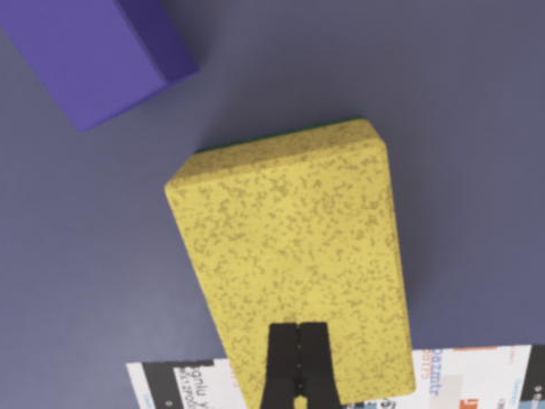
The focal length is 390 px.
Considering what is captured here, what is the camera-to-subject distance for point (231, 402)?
8.21 inches

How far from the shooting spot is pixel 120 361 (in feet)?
0.661

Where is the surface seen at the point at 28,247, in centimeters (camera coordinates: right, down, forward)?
(-10.6, 1.9, 17.7)

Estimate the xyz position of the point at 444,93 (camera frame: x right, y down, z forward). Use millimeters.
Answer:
(62, -40, 138)

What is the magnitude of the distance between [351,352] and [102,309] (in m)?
0.118

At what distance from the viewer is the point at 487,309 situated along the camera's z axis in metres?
0.175

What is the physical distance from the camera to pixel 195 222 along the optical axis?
12.4 cm

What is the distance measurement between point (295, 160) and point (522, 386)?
7.00 inches

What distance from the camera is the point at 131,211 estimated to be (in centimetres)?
16.6

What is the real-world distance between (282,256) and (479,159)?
8.6 centimetres

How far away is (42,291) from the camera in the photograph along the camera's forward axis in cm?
18.6

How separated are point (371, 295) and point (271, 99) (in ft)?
0.257

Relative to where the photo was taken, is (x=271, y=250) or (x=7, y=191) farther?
(x=7, y=191)

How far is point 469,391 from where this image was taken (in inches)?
7.69

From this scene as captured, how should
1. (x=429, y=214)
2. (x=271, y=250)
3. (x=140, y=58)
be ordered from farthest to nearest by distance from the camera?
(x=429, y=214) > (x=271, y=250) > (x=140, y=58)

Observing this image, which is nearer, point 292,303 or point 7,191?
point 292,303

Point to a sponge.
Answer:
(301, 251)

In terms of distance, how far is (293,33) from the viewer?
134 millimetres

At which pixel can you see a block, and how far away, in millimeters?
[97, 52], 104 millimeters
